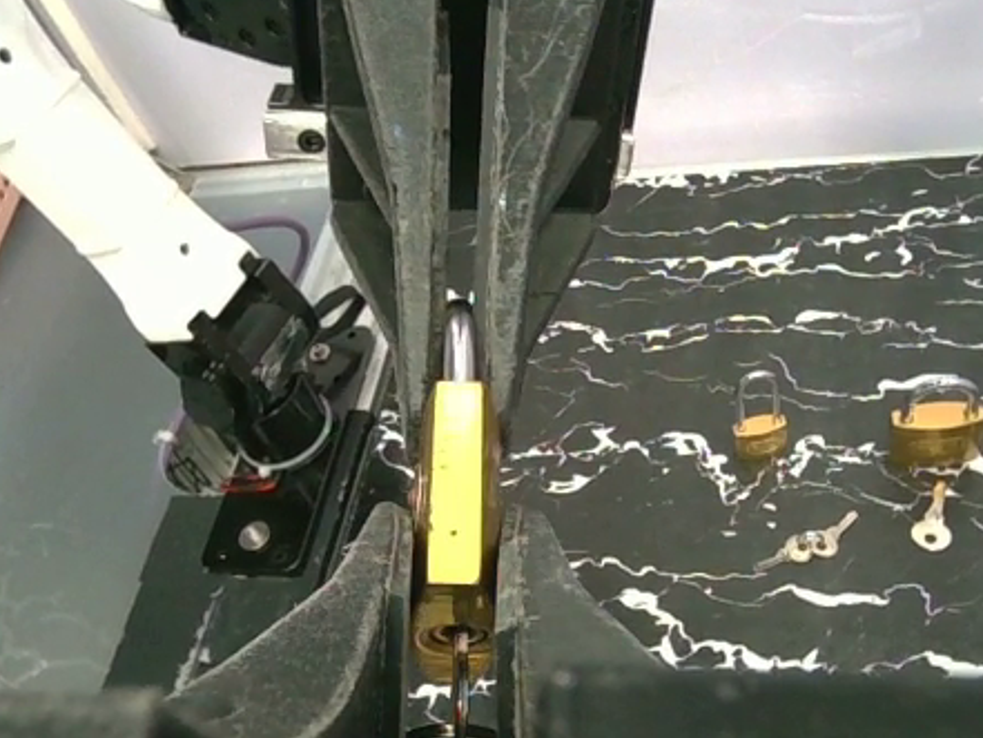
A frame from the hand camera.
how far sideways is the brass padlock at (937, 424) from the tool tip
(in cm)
23.3cm right.
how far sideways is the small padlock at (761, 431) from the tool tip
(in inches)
5.9in right.
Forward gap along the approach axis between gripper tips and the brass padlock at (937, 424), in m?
Around 0.237m.
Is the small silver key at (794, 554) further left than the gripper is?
No.
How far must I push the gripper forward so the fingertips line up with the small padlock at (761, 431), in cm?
Around 25.9cm.
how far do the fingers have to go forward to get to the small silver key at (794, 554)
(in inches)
Around 7.6in.
